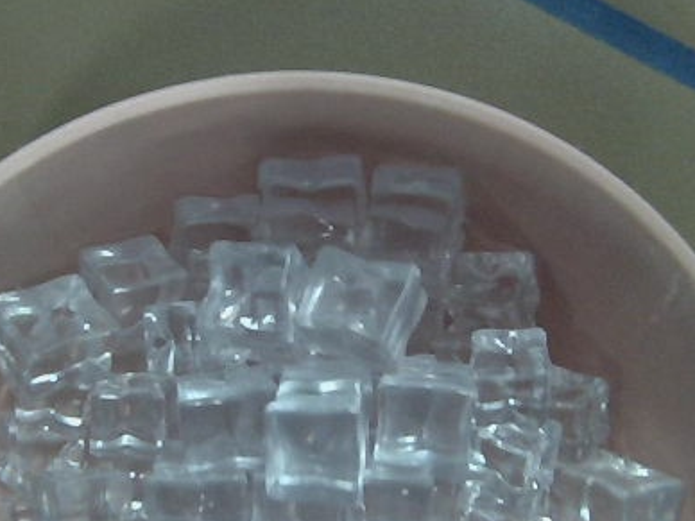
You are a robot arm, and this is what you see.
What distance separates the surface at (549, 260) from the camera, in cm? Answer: approximately 20.5 centimeters
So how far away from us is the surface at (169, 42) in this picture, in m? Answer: approximately 0.247 meters
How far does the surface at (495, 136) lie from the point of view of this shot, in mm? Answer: approximately 161 millimeters
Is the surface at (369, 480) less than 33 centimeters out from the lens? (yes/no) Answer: yes
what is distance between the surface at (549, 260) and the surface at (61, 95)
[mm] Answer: approximately 147 millimeters
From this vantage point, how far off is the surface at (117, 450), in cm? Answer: approximately 20.1 centimeters
